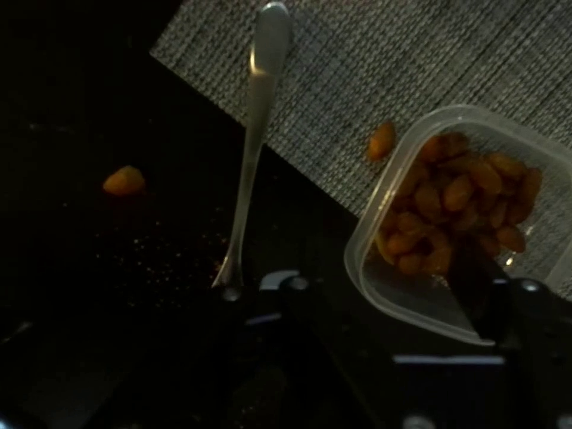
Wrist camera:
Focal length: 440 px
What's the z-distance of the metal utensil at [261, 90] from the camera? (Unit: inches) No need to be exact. 7 inches
